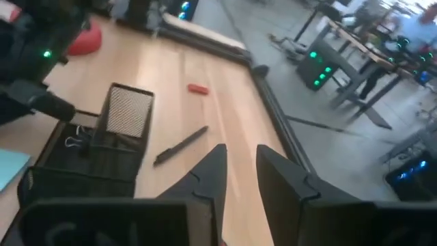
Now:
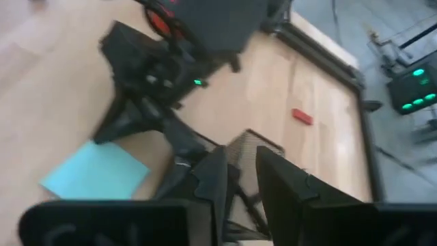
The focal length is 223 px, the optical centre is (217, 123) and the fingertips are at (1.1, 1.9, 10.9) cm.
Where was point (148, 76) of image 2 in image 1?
out of view
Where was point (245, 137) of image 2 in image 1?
[112, 92]
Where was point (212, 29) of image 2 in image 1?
out of view
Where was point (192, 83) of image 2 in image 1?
[42, 57]
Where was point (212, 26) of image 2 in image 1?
out of view
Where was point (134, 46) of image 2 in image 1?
out of view
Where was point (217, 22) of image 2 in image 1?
out of view
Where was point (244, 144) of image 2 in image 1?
[112, 97]
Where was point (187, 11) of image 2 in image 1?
out of view
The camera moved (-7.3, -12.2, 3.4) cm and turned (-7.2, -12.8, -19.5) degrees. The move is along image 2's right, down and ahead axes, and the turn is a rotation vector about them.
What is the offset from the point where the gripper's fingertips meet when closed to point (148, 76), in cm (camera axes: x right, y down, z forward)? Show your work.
In image 1: out of view, so can't triangulate
Depth by eye ≈ 21.1 cm
Right of the camera = (x - centre x) × depth / focal length = (148 - 217) × 21.1 / 223 = -6.5 cm
Down from the camera = (y - centre y) × depth / focal length = (76 - 123) × 21.1 / 223 = -4.4 cm
Offset = (right, down, depth) - fingertips = (-6.5, -4.4, 21.1) - (1.1, 1.9, 10.9) = (-7.6, -6.3, 10.2) cm
Between the fingers? no
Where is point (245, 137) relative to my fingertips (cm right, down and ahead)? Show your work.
In image 1: (112, 92)
Lens distortion: small
With the camera's turn undone = (112, 92) rotated by (7.2, 12.8, 19.5) degrees = (185, 42)
Shift in y = 42 - 137 = -95 px
Pixels from centre = 42 - 123 = -81 px
Depth = (focal length × move down - pixels from centre × move ahead) / shift = (223 × (-12.2) - (-81) × 3.4) / (-95) = (-2720.6 - (-275.4)) / (-95) = -2445.2 / (-95) = 25.7 cm
Right of the camera = (x - centre x) × depth / focal length = (245 - 217) × 25.7 / 223 = 3.2 cm
Down from the camera = (y - centre y) × depth / focal length = (137 - 123) × 25.7 / 223 = 1.6 cm
Offset = (right, down, depth) - fingertips = (3.2, 1.6, 25.7) - (1.1, 1.9, 10.9) = (2.1, -0.3, 14.8) cm
Between the fingers? no
